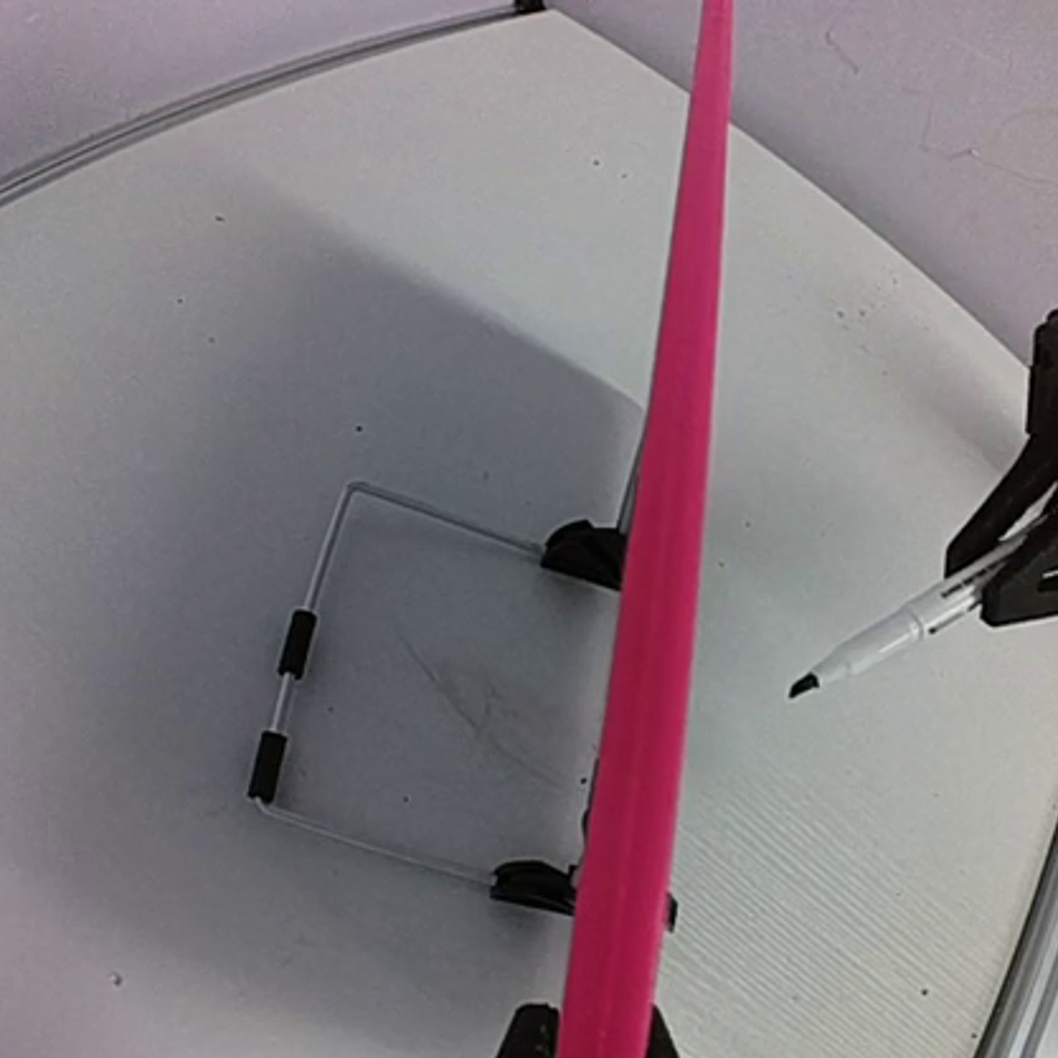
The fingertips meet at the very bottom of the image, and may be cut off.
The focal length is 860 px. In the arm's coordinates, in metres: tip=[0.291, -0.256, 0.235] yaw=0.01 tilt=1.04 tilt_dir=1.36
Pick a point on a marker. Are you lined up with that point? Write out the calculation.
Marker: at (909, 622)
Spot straight below the gripper: (372, 1049)
Gap right in the picture ≈ 0.091 m
Gap up in the picture ≈ 0.091 m
Picture right, in the arm's axes = (cos(yaw), sin(yaw)) = (cos(0.01), sin(0.01)) = (1.000, 0.010)
Picture up, in the arm's axes = (-sin(yaw), cos(yaw)) = (-0.010, 1.000)
Move = gap right * picture right + gap up * picture up = 0.091 * (1.000, 0.010) + 0.091 * (-0.010, 1.000) = (0.090, 0.092) m
New position = tip + move = (0.291, -0.256) + (0.090, 0.092) = (0.381, -0.164) m
Distance to move = sqrt(0.090^2 + 0.092^2) = 0.129 m
Lined up (within 0.02 m)? 0.129 >= 0.02, so no
